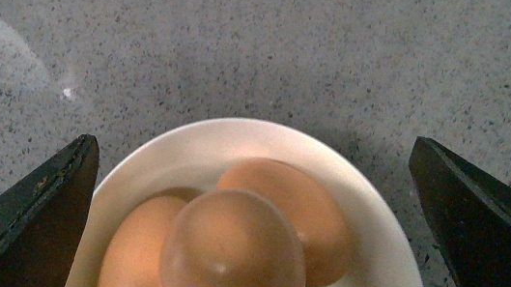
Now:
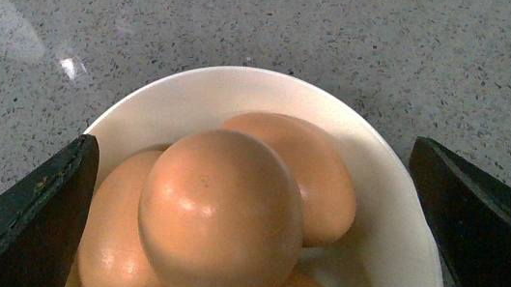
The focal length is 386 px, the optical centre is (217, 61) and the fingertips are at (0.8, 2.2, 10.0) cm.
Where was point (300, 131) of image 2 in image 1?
[300, 181]
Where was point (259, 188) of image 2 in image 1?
[268, 251]
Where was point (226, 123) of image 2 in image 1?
[231, 171]
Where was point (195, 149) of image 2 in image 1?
[209, 212]
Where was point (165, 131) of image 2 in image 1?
[172, 178]
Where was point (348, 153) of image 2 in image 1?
[343, 198]
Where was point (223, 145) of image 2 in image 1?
[235, 209]
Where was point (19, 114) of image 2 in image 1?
[34, 155]
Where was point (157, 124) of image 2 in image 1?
[165, 171]
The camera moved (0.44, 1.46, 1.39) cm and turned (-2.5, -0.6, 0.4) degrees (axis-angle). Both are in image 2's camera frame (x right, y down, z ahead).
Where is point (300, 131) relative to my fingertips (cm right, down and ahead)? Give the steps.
Same point in image 1: (300, 181)
Lens distortion: small
With the camera's turn undone = (300, 181) rotated by (2.5, 0.6, -0.4) degrees = (304, 162)
Shift in y = 162 - 131 = 31 px
Pixels from centre = 162 - 61 = 101 px
Depth = (focal length · move down - pixels from centre · move ahead) / shift = (386 · 1.46 - 101 · 1.39) / 31 = (563.56 - 140.39) / 31 = 423.17 / 31 = 13.7 cm
Right of the camera = (x - centre x) · depth / focal length = (300 - 217) · 13.7 / 386 = 2.9 cm
Down from the camera = (y - centre y) · depth / focal length = (131 - 61) · 13.7 / 386 = 2.5 cm
Offset = (right, down, depth) - fingertips = (2.9, 2.5, 13.7) - (0.8, 2.2, 10.0) = (2.1, 0.3, 3.7) cm
Would closing now pinch that exact spot? no
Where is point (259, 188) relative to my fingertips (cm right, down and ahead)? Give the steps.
Same point in image 1: (268, 251)
Lens distortion: small
With the camera's turn undone = (268, 251) rotated by (2.5, 0.6, -0.4) degrees = (272, 230)
Shift in y = 230 - 188 = 42 px
Pixels from centre = 230 - 61 = 169 px
Depth = (focal length · move down - pixels from centre · move ahead) / shift = (386 · 1.46 - 169 · 1.39) / 42 = (563.56 - 234.91) / 42 = 328.65 / 42 = 7.8 cm
Right of the camera = (x - centre x) · depth / focal length = (259 - 217) · 7.8 / 386 = 0.8 cm
Down from the camera = (y - centre y) · depth / focal length = (188 - 61) · 7.8 / 386 = 2.6 cm
Offset = (right, down, depth) - fingertips = (0.8, 2.6, 7.8) - (0.8, 2.2, 10.0) = (0.0, 0.4, -2.2) cm
Would closing now pinch that exact spot? yes
